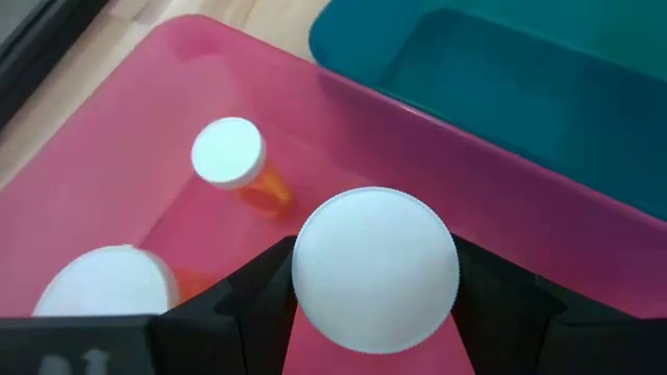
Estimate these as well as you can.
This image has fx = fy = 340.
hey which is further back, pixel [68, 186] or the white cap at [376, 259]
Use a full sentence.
In this photo, of pixel [68, 186] and the white cap at [376, 259], the more distant one is pixel [68, 186].
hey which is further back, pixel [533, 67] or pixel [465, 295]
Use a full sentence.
In this photo, of pixel [533, 67] and pixel [465, 295], the more distant one is pixel [533, 67].
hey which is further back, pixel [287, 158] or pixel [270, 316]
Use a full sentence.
In this photo, of pixel [287, 158] and pixel [270, 316], the more distant one is pixel [287, 158].
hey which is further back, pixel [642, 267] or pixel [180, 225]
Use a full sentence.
In this photo, of pixel [642, 267] and pixel [180, 225], the more distant one is pixel [180, 225].
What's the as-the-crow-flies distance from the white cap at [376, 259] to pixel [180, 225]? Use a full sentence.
In the real scene, the white cap at [376, 259] and pixel [180, 225] are separated by 13.3 cm, point to point.
